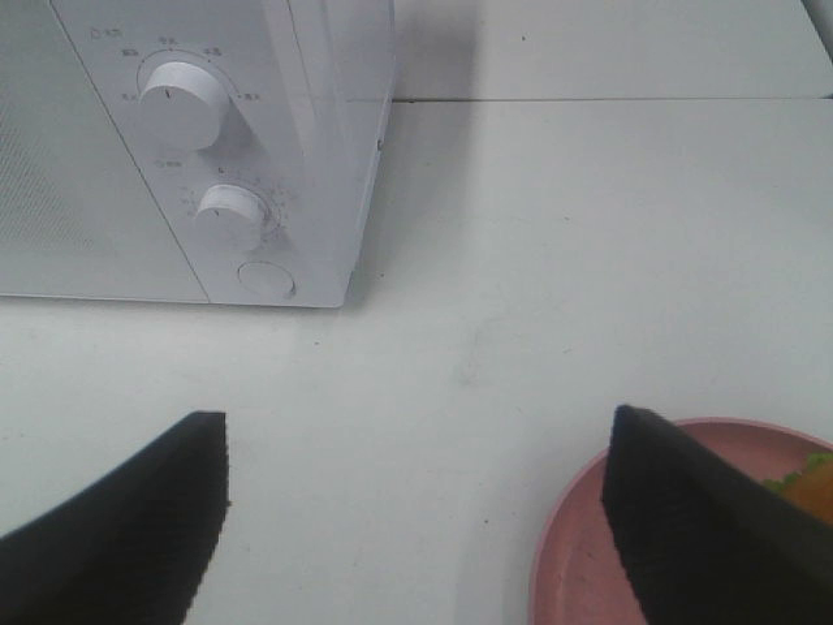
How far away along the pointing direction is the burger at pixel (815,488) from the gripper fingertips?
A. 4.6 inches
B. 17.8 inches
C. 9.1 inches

A. 4.6 inches

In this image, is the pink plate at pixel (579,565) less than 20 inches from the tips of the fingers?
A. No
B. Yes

B. Yes

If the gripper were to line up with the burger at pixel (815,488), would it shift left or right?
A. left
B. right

B. right

